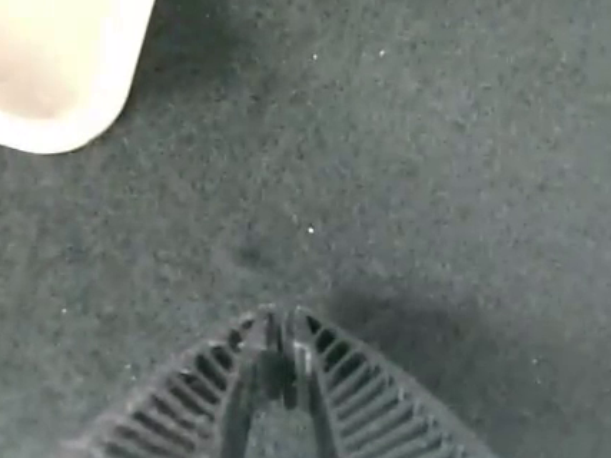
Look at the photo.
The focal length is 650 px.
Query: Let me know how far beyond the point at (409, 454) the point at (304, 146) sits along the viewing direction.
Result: The point at (304, 146) is farther from the camera than the point at (409, 454) by 7.2 centimetres.
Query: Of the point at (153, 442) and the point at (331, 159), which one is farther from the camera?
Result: Of the point at (331, 159) and the point at (153, 442), the camera is farther from the point at (331, 159).
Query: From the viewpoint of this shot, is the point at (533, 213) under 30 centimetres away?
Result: Yes.
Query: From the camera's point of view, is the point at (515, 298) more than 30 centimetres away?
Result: No.
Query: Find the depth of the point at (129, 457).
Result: Measured from the camera, the point at (129, 457) is 9.0 centimetres away.
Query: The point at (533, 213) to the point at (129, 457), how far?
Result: The distance of the point at (533, 213) from the point at (129, 457) is about 11.2 centimetres.
